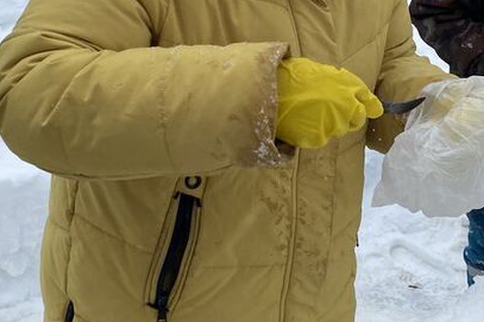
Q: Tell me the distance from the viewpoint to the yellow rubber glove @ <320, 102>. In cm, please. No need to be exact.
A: about 133cm
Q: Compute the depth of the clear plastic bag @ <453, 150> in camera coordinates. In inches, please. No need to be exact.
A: about 59in
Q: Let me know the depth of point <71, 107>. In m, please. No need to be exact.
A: about 1.27m
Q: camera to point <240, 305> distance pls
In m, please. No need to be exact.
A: about 1.49m
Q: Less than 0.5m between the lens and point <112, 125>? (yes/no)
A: no
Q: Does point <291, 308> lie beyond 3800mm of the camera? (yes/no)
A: no
